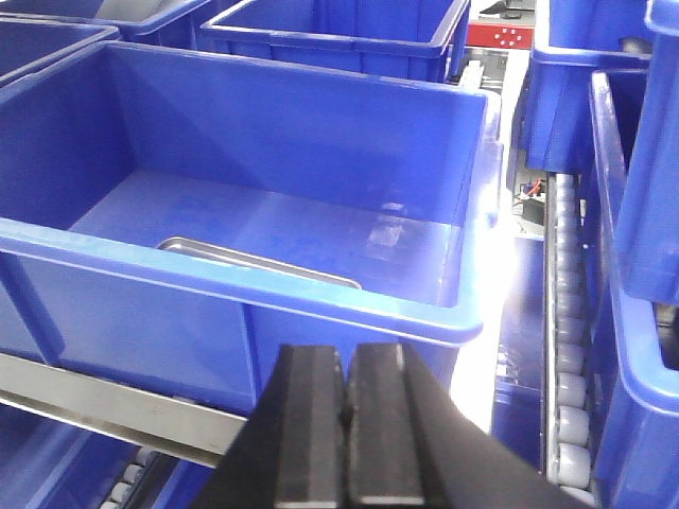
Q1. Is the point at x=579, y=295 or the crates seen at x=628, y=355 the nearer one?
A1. The crates seen at x=628, y=355.

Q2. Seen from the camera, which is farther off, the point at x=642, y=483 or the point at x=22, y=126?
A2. The point at x=22, y=126.

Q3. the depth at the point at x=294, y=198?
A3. 652 mm.

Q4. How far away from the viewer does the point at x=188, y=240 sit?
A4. 575 mm.

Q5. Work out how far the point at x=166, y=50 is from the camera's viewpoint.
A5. 609 mm.

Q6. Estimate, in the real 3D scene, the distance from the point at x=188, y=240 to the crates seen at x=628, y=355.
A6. 436 mm.

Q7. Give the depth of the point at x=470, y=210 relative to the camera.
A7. 376 mm.

